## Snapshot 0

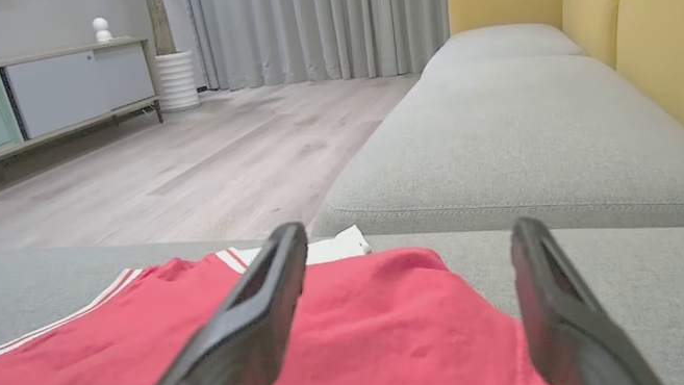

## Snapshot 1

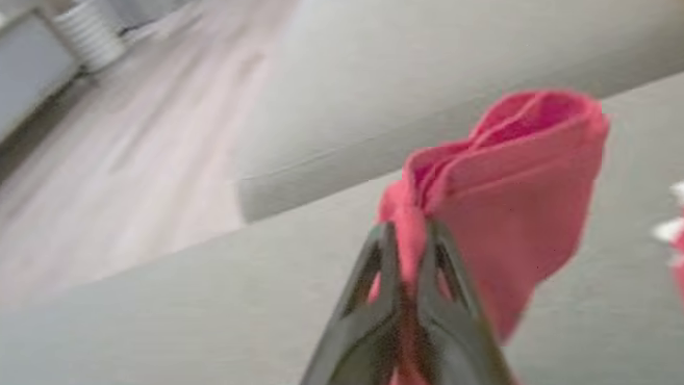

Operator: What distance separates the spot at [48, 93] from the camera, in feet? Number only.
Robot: 9
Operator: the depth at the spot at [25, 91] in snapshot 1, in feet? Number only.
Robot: 9
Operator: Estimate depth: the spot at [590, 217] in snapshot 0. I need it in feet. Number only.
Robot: 2
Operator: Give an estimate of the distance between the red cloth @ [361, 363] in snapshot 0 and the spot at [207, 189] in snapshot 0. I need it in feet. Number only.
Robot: 6
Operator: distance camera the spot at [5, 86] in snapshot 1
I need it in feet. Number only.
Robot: 8
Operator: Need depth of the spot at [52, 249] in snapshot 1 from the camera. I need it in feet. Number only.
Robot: 5
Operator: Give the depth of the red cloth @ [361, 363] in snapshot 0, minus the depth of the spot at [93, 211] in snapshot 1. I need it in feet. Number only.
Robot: -5
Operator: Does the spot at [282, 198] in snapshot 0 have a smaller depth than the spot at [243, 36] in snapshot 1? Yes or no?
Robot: Yes.
